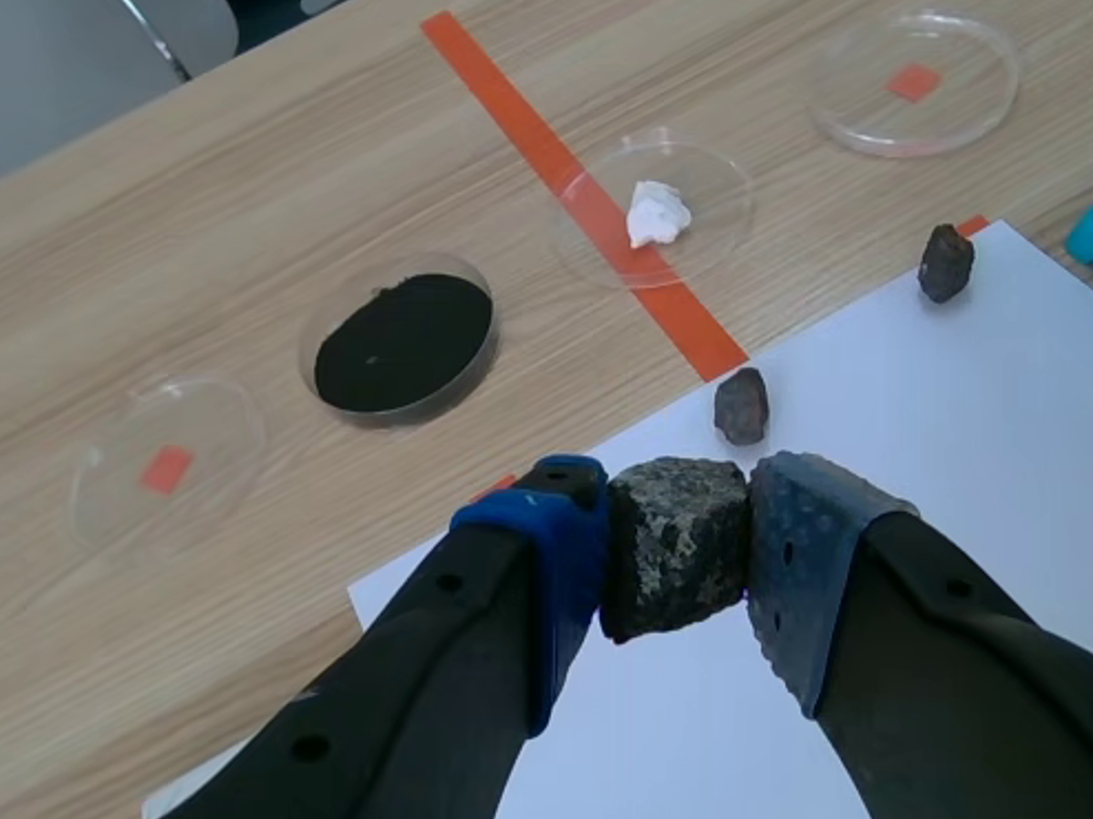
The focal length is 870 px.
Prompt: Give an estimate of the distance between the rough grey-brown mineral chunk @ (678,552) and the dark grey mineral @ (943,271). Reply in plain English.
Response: Roughly 240mm.

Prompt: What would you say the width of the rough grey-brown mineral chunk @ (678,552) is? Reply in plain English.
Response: Around 23mm across.

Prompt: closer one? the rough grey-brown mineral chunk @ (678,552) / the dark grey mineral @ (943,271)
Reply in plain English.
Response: Pretty sure it's the rough grey-brown mineral chunk.

